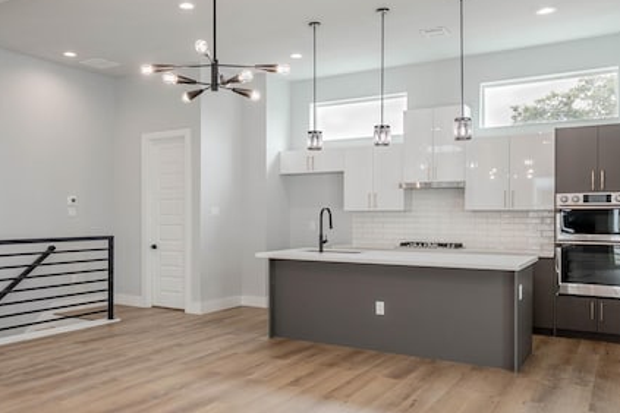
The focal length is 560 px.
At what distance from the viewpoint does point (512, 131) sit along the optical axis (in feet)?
22.5

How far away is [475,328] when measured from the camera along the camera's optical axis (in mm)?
4813

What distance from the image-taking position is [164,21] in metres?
5.56

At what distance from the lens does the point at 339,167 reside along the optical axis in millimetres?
7443

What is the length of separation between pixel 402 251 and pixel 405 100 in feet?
6.92

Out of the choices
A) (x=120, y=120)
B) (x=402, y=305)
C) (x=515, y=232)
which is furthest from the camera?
(x=120, y=120)

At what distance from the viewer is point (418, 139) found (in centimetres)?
684

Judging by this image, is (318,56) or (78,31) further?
(318,56)

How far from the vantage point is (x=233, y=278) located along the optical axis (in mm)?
7744

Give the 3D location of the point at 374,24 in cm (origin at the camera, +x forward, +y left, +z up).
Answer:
(578, -64, 184)

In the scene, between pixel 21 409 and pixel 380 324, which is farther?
pixel 380 324

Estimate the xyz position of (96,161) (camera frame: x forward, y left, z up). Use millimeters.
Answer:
(7602, 2980, 623)

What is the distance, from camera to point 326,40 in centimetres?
628

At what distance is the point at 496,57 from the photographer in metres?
6.95

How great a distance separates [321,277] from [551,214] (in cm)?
280

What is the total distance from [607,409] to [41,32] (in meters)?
6.12

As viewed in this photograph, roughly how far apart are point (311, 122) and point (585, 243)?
12.9ft

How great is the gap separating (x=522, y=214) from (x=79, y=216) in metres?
5.55

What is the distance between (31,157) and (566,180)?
6118 mm

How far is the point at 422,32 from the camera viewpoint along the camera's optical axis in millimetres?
6087

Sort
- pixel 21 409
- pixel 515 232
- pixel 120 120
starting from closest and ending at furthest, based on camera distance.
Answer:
pixel 21 409, pixel 515 232, pixel 120 120

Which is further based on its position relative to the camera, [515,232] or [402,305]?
[515,232]

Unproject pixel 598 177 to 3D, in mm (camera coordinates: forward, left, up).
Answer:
(5866, -2877, 282)
